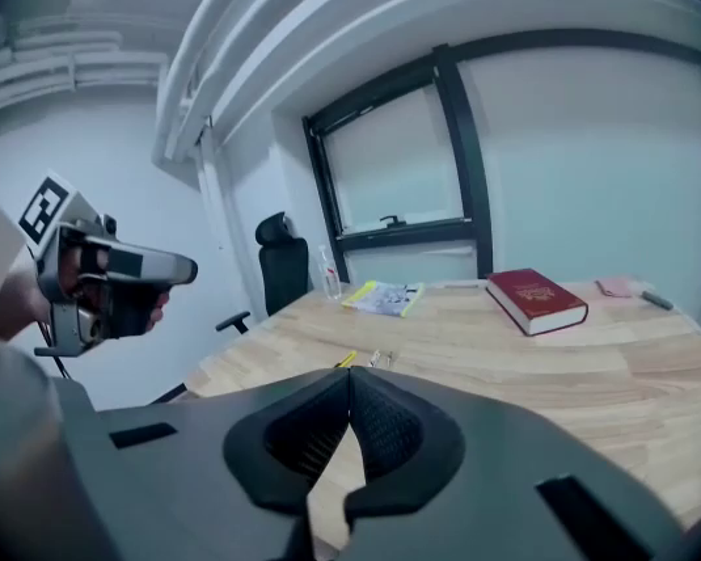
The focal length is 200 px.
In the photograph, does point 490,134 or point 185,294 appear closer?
point 490,134

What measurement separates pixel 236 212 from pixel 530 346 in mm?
1920

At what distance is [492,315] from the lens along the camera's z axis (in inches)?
18.28

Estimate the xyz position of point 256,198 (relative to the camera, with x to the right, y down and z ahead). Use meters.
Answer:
(-0.683, -0.584, 1.272)

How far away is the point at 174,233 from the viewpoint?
127.2 cm

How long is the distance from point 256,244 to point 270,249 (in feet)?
0.982

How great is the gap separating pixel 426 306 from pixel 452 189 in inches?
26.82

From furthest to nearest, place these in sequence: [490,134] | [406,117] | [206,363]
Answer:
[406,117] → [490,134] → [206,363]

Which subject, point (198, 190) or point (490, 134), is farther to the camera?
point (198, 190)

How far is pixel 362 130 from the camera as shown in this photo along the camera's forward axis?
99.1 centimetres

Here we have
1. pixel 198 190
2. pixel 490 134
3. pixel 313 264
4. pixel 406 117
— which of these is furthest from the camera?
pixel 198 190

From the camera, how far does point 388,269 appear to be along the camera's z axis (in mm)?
1289

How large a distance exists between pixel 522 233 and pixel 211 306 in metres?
2.131

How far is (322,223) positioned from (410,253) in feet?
2.015

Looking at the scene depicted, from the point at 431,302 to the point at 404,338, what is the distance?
0.671 ft

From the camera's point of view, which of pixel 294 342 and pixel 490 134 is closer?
pixel 294 342

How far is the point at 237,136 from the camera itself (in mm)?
1157

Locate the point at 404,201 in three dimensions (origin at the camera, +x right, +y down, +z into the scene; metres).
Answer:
(0.311, -0.457, 1.062)

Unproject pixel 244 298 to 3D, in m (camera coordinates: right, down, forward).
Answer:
(-0.852, 0.149, 1.476)

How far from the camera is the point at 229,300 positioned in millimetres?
1550

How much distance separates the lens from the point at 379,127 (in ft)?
3.074

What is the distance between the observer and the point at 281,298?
1.213m

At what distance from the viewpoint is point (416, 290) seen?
0.697 m
